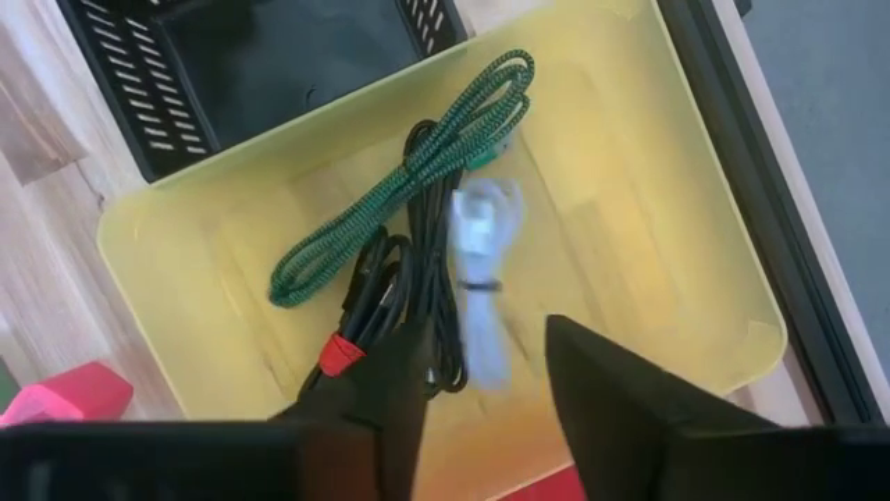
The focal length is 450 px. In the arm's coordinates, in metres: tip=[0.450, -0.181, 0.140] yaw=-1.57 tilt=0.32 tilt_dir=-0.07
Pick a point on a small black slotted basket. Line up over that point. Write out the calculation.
Small black slotted basket: at (214, 68)
Where the gripper would land: (460, 276)
Gap right in the picture ≈ -0.134 m
Gap up in the picture ≈ 0.113 m
Picture right, in the arm's axes = (cos(yaw), sin(yaw)) = (cos(-1.57), sin(-1.57)) = (0.001, -1.000)
Picture up, in the arm's axes = (-sin(yaw), cos(yaw)) = (1.000, 0.001)
Move = gap right × picture right + gap up × picture up = -0.134 × (0.001, -1.000) + 0.113 × (1.000, 0.001) = (0.113, 0.134) m
New position = tip + move = (0.450, -0.181) + (0.113, 0.134) = (0.563, -0.047) m
Length of the move = √(0.113² + 0.134²) = 0.175 m
Already lined up (within 0.02 m)? 0.175 ≥ 0.02, so no
